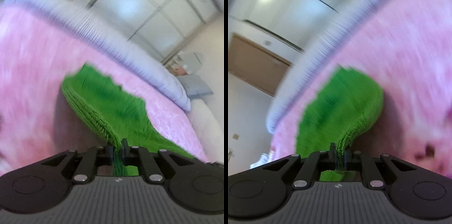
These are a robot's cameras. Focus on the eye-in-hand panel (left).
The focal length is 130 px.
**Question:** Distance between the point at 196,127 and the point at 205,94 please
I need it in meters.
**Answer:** approximately 0.419m

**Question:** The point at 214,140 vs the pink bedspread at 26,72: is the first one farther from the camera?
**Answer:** yep

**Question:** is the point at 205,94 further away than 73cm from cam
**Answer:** yep

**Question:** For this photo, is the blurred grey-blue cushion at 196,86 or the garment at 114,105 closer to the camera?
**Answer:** the garment

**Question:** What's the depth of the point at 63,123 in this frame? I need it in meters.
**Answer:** approximately 0.274m

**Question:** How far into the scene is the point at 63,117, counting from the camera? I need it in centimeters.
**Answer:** approximately 28.5cm

